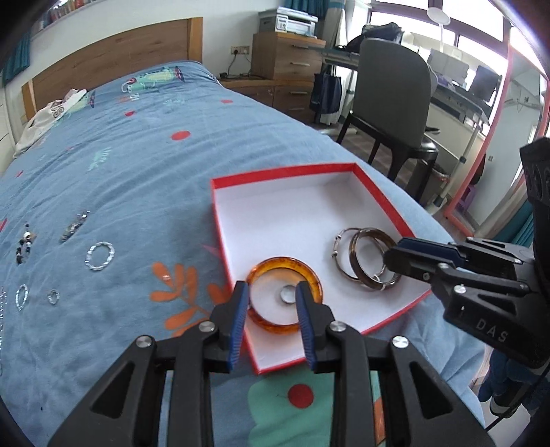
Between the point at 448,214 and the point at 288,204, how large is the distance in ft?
4.780

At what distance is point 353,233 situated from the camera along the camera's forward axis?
9.79 inches

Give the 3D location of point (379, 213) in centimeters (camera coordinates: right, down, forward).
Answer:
(14.2, -2.3, 25.3)

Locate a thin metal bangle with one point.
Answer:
(339, 248)

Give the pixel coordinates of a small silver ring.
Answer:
(288, 296)

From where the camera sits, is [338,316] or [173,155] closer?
[338,316]

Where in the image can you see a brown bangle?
(368, 261)

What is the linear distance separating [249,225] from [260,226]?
1.2cm

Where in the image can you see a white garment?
[52, 117]

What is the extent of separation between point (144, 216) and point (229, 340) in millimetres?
230

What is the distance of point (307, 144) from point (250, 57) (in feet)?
5.652

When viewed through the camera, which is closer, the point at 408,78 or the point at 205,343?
the point at 205,343

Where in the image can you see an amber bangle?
[311,273]

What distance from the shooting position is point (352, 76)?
1.301 m

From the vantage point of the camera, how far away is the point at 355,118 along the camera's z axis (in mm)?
889

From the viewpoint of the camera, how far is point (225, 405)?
0.405 feet

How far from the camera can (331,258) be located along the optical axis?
0.739 feet

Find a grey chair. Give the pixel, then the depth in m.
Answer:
(392, 103), 0.677 m

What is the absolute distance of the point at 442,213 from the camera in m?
1.127

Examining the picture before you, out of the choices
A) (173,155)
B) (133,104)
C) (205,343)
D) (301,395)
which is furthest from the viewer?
(133,104)

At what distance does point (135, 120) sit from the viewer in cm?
47.9

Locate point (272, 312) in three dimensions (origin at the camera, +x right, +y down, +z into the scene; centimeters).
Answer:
(0.1, 7.4, 18.3)

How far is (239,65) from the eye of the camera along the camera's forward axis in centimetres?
141.9
